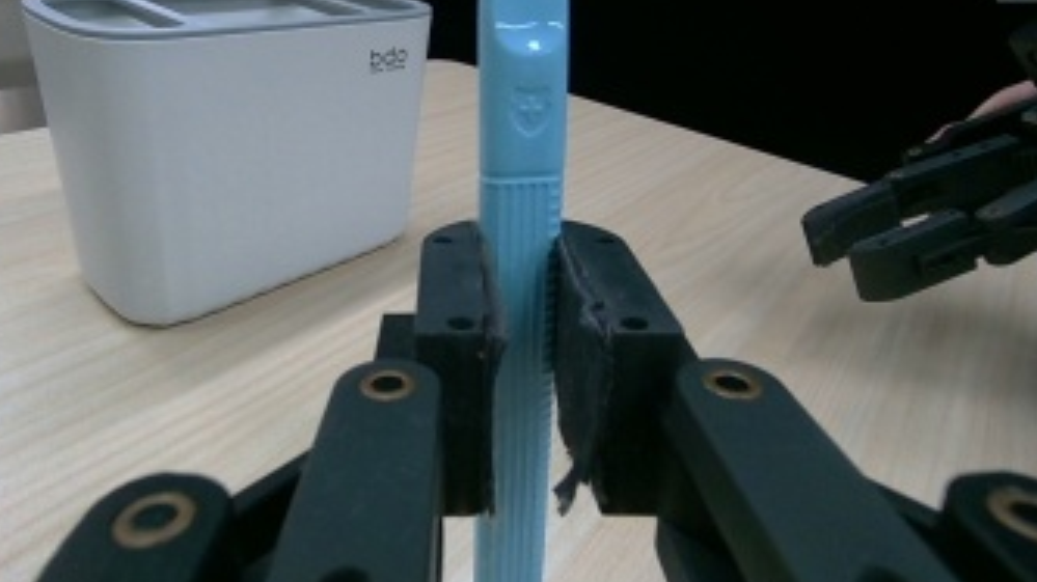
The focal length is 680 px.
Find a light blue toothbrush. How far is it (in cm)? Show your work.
Location: (521, 169)
Opposite edges: (479, 230), (557, 230)
Span in the image = 557 - 479 = 78 px
True span ≈ 1.0 cm
Distance from the camera = focal length · true span / span in the image = 680 · 1.0 / 78 = 8.7 cm
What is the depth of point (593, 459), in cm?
7.5
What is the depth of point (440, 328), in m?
0.073
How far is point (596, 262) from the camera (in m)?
0.086
